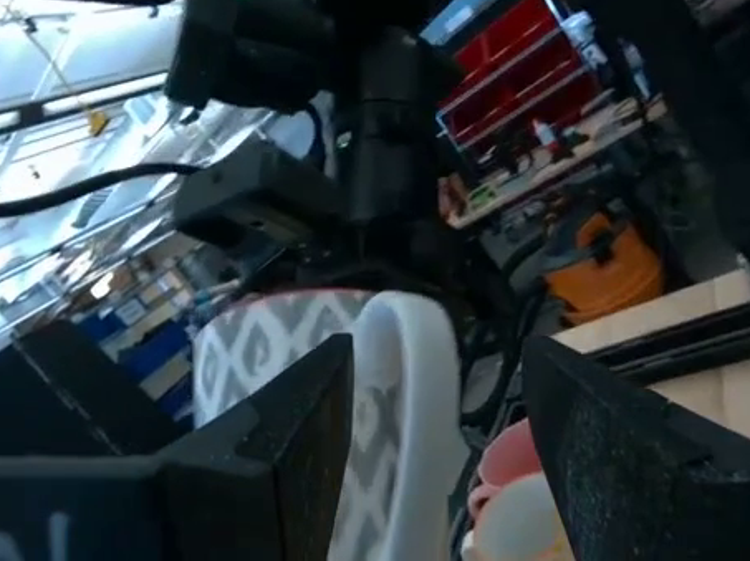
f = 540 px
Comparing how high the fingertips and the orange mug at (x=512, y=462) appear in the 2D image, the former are higher.
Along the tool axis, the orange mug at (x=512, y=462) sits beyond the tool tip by 31.0 cm.
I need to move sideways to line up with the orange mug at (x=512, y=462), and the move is 9.4 cm right.
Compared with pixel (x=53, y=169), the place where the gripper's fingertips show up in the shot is lower.
